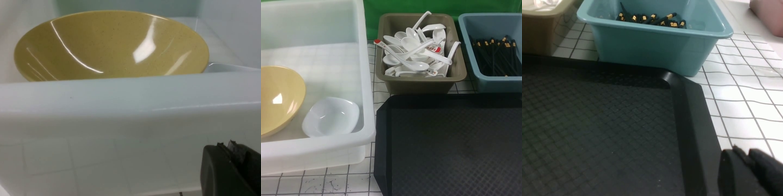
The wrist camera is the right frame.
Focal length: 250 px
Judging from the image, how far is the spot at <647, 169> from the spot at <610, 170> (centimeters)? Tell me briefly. 3.8 centimeters or so.
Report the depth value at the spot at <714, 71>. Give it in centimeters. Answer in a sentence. I'd estimate 44.9 centimeters.
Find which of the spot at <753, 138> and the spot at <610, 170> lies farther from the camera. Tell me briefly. The spot at <753, 138>, by depth.
